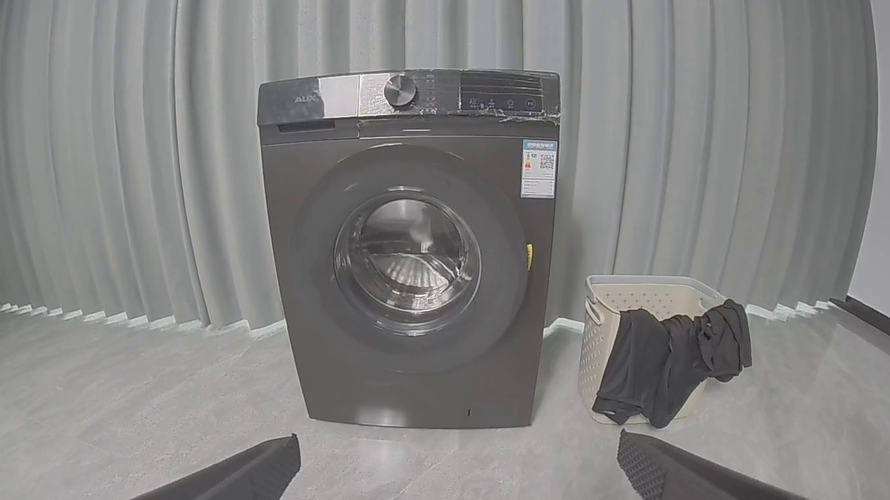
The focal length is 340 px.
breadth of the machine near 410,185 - 57.8 centimeters
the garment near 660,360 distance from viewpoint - 70.2 centimeters
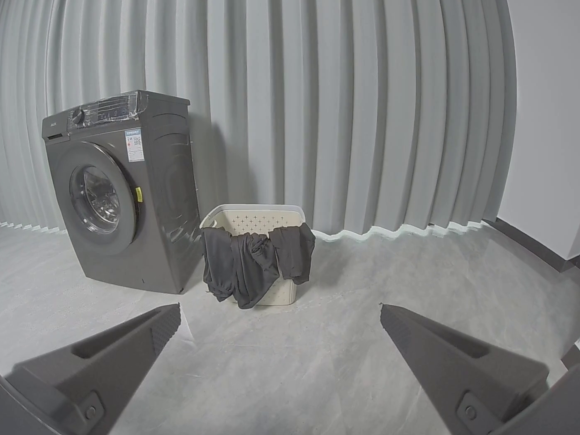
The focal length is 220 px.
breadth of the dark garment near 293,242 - 12.5 centimeters
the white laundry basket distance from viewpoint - 96.0 centimeters
